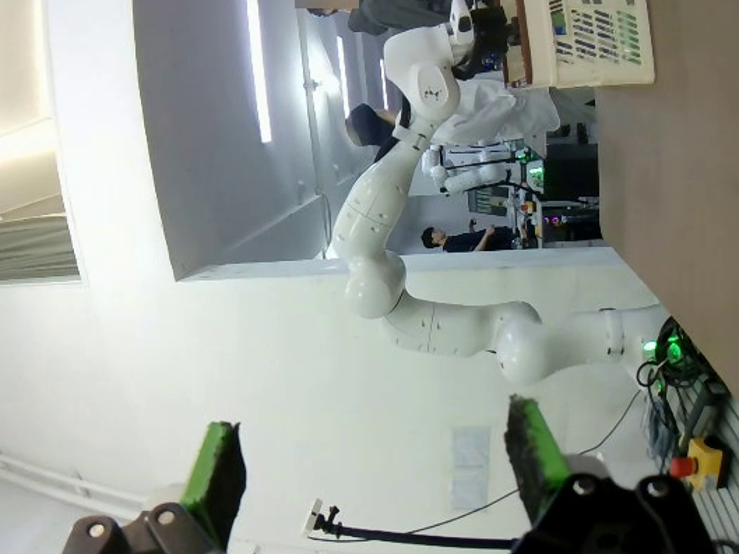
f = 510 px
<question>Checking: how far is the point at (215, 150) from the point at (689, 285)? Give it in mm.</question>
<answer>2575 mm</answer>
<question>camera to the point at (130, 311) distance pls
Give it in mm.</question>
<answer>2378 mm</answer>
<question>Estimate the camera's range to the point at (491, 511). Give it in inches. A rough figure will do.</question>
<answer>93 in</answer>
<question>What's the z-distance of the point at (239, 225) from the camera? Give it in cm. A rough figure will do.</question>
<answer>296 cm</answer>
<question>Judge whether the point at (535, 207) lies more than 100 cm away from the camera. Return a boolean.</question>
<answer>true</answer>
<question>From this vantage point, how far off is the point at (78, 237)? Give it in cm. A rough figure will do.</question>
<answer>231 cm</answer>
